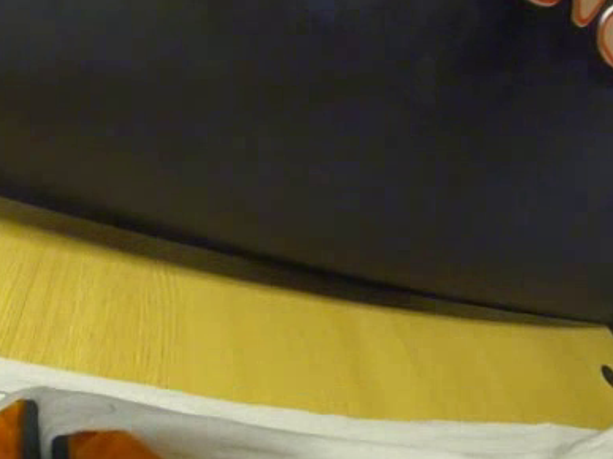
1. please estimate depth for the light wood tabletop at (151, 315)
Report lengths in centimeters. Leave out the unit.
34.5
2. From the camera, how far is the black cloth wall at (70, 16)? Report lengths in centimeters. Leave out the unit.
23.4
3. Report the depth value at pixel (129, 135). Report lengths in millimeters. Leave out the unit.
304
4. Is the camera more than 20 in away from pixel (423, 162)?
No
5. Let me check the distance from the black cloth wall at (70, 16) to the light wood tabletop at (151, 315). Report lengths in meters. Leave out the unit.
0.235
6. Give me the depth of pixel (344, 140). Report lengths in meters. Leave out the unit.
0.344
